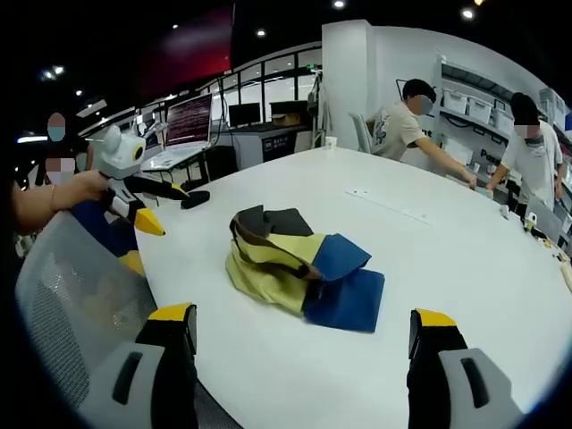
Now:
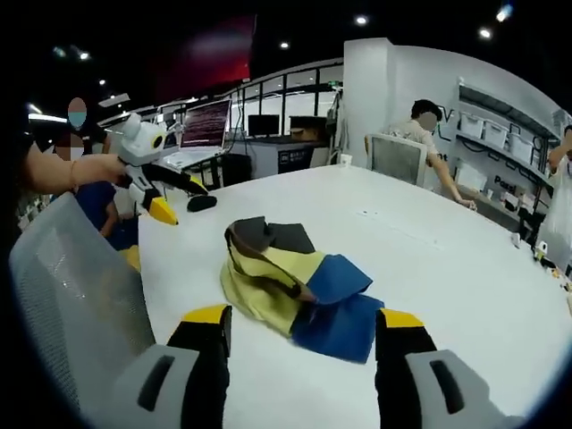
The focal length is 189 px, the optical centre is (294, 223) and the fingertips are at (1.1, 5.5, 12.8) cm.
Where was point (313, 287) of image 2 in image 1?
[318, 266]
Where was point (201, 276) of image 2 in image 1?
[206, 270]
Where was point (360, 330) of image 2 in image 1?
[365, 301]
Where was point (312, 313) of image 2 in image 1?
[319, 290]
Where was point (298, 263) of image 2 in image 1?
[300, 245]
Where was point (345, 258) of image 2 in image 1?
[343, 237]
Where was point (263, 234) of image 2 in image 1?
[263, 222]
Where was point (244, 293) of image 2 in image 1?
[253, 280]
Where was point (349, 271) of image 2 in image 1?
[348, 248]
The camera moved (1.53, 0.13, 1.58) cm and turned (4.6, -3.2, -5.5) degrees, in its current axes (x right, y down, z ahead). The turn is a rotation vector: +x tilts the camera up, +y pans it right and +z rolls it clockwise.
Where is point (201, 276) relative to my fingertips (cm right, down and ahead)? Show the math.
Match in image 1: (206, 270)
Lens distortion: too large to triangulate
Depth ≈ 30.4 cm
Right of the camera ≈ -16.8 cm
Down from the camera ≈ 9.6 cm
From the fingertips = (right, down, depth) - fingertips = (-16.8, 9.6, 30.4) - (1.1, 5.5, 12.8) = (-17.9, 4.1, 17.6) cm
Would closing now pinch that exact spot? no
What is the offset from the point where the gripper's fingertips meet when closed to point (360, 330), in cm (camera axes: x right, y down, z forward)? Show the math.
Match in image 1: (365, 301)
Lens distortion: too large to triangulate
Depth ≈ 20.9 cm
Right of the camera ≈ 8.7 cm
Down from the camera ≈ 14.0 cm
From the fingertips = (right, down, depth) - fingertips = (8.7, 14.0, 20.9) - (1.1, 5.5, 12.8) = (7.6, 8.5, 8.1) cm
Would closing now pinch that exact spot? no
